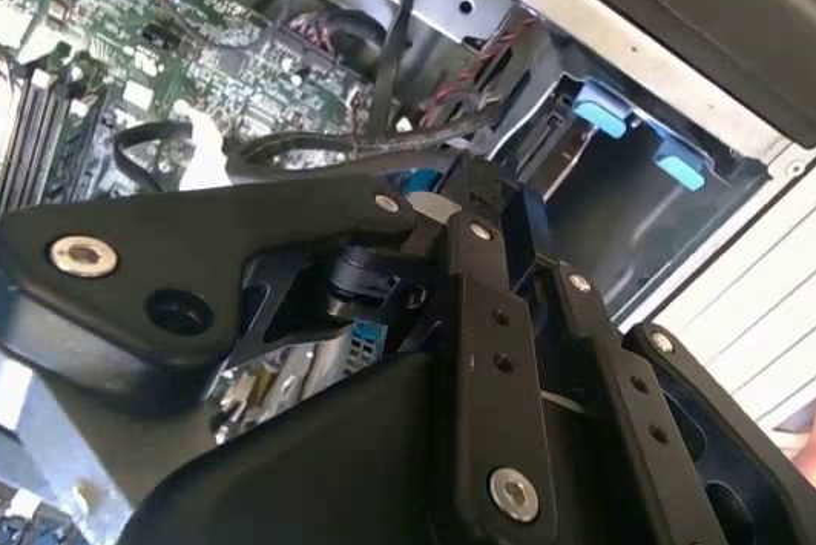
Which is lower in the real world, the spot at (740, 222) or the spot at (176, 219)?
The spot at (740, 222) is lower.
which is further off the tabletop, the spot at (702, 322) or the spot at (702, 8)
It's the spot at (702, 8).
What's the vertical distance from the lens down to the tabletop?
It's 320 millimeters up.
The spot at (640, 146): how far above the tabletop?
It's 82 millimeters up.
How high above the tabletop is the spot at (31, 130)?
Its height is 20 millimeters.
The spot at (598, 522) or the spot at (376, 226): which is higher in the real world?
It's the spot at (598, 522).
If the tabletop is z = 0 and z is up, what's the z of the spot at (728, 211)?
It's 160 millimeters up.
